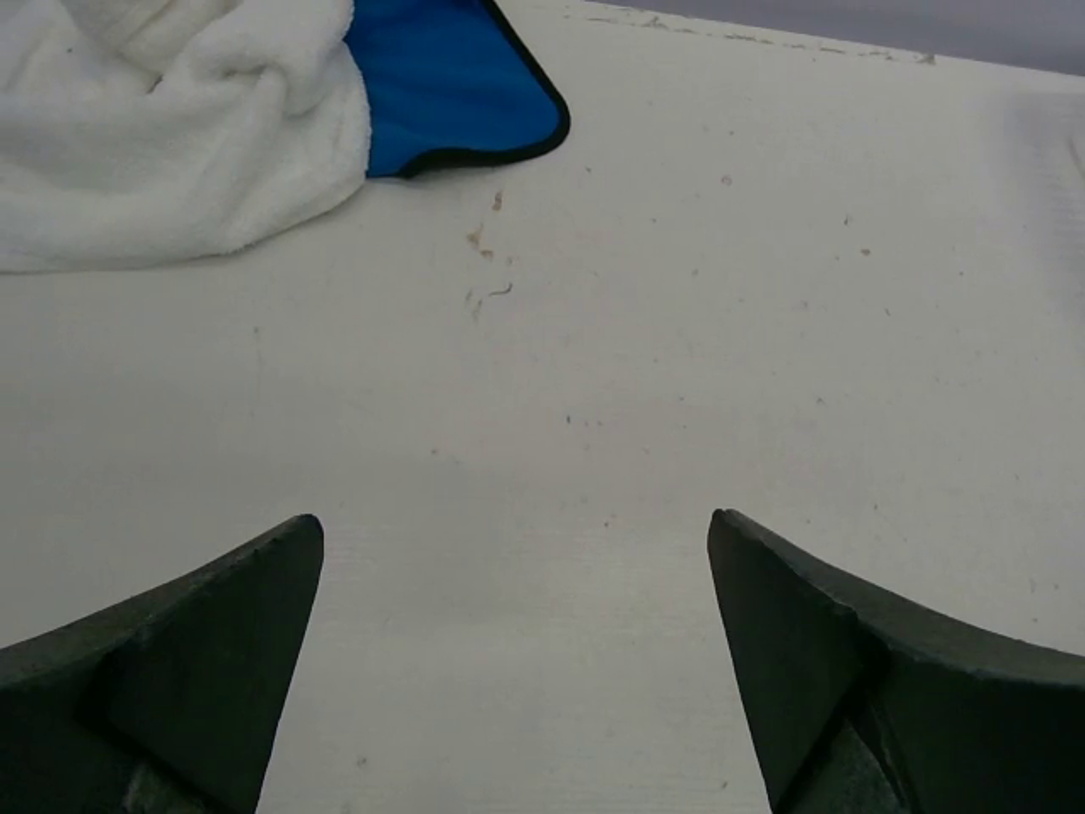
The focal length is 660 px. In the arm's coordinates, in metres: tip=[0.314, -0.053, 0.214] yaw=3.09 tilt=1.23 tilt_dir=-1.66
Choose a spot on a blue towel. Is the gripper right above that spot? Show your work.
Blue towel: pixel (461, 97)
Where the gripper would land: (486, 608)
Offset right in the image ≈ -0.029 m
Offset up in the image ≈ 0.335 m
Image right, in the arm's axes = (cos(yaw), sin(yaw)) = (cos(3.09), sin(3.09)) = (-0.999, 0.052)
Image up, in the arm's axes = (-sin(yaw), cos(yaw)) = (-0.052, -0.999)
Move = offset right * image right + offset up * image up = -0.029 * (-0.999, 0.052) + 0.335 * (-0.052, -0.999) = (0.012, -0.336) m
New position = tip + move = (0.314, -0.053) + (0.012, -0.336) = (0.326, -0.389) m
Length of the move = sqrt(0.012^2 + (-0.336)^2) = 0.336 m
Lined up (within 0.02 m)? 0.336 >= 0.02, so no
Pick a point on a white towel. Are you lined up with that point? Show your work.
White towel: pixel (175, 128)
Where the gripper would land: (486, 608)
Offset right in the image ≈ -0.188 m
Offset up in the image ≈ 0.258 m
Image right, in the arm's axes = (cos(yaw), sin(yaw)) = (cos(3.09), sin(3.09)) = (-0.999, 0.052)
Image up, in the arm's axes = (-sin(yaw), cos(yaw)) = (-0.052, -0.999)
Move = offset right * image right + offset up * image up = -0.188 * (-0.999, 0.052) + 0.258 * (-0.052, -0.999) = (0.174, -0.268) m
New position = tip + move = (0.314, -0.053) + (0.174, -0.268) = (0.488, -0.321) m
Length of the move = sqrt(0.174^2 + (-0.268)^2) = 0.320 m
Lined up (within 0.02 m)? 0.320 >= 0.02, so no
